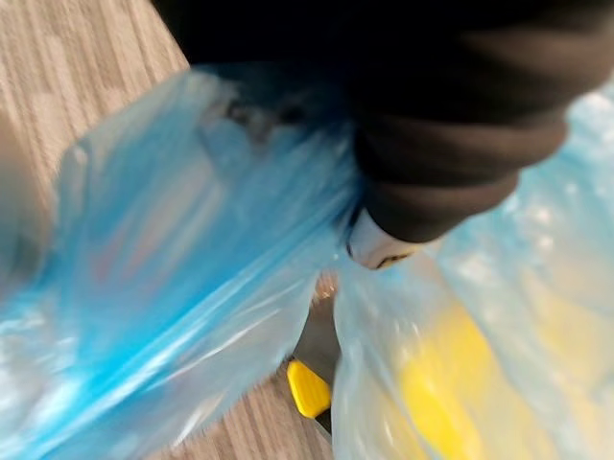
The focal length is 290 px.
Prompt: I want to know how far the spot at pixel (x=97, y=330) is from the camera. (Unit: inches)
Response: roughly 3.9 inches

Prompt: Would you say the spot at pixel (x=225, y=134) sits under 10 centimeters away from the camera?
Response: yes

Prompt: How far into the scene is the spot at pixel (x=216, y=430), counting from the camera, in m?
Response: roughly 0.555 meters

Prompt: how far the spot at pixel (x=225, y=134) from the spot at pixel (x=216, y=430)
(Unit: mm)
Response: roughly 652 millimeters

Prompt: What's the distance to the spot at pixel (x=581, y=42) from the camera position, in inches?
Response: roughly 1.4 inches

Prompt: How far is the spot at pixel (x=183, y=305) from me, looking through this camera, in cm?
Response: roughly 12.8 centimeters

